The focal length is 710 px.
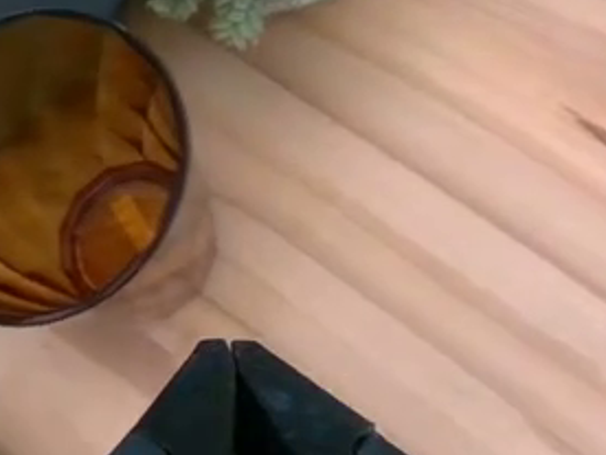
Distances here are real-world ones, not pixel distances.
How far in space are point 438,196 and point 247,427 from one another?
0.215m

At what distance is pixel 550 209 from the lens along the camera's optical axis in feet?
0.948

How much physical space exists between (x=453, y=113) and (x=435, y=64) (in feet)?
0.072

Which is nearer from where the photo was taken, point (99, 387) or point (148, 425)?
point (148, 425)

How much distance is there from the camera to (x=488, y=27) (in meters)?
0.307

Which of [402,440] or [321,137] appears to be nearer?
[402,440]

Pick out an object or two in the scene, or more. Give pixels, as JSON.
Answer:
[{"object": "cup", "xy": [47, 170]}]

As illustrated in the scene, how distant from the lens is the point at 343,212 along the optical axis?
0.293m

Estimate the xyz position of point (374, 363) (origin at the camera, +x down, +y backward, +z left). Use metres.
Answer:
(0.052, -0.279, -0.026)

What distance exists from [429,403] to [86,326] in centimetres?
13.8

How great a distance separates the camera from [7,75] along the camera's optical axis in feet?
0.660

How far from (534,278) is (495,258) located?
0.015 meters

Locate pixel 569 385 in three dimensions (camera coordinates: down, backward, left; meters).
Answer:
(0.057, -0.275, -0.093)

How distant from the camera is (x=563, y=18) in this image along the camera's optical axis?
0.306 metres

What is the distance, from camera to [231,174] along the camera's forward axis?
0.298 meters

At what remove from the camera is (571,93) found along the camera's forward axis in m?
0.299

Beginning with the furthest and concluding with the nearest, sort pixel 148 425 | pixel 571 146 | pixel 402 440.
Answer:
1. pixel 571 146
2. pixel 402 440
3. pixel 148 425

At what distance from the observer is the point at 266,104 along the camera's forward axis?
30.4 cm
